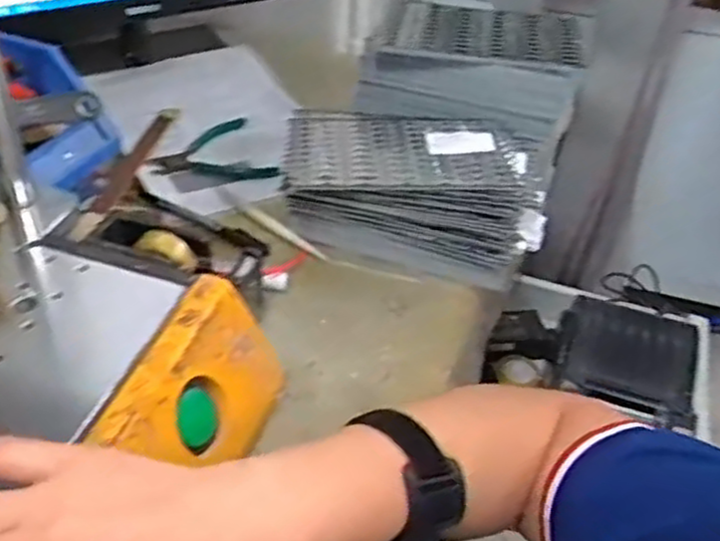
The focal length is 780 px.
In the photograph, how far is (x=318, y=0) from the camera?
1.027 metres

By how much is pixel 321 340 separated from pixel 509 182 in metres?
0.208

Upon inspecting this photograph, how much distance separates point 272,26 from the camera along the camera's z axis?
1044mm

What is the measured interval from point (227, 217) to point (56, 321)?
176mm

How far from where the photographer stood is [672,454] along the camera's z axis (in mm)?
371

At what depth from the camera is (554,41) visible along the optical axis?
28.10 inches

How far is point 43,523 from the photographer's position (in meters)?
0.274

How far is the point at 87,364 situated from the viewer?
2.248 feet

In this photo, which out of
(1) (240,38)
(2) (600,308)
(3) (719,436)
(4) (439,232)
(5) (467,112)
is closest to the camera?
(4) (439,232)

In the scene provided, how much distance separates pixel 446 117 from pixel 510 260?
16.5cm

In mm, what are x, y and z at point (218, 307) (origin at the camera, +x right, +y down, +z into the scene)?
(-92, 24, 501)

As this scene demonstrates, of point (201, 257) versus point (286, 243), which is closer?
point (201, 257)

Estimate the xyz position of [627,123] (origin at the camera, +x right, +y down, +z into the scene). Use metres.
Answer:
(0.360, -0.198, 1.060)

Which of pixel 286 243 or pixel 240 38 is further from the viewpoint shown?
pixel 240 38

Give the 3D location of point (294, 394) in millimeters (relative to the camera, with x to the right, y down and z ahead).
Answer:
(-48, 89, 559)

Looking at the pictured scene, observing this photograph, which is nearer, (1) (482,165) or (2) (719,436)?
(1) (482,165)

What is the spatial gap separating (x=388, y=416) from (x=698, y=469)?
0.470 ft

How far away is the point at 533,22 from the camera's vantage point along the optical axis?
72.4 cm

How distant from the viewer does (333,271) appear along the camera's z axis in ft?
2.183

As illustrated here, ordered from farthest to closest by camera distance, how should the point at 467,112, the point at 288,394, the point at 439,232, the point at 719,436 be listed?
the point at 719,436
the point at 467,112
the point at 439,232
the point at 288,394

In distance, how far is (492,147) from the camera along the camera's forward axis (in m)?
0.680

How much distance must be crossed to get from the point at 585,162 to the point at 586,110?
10.0 cm

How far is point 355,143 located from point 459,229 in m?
0.125
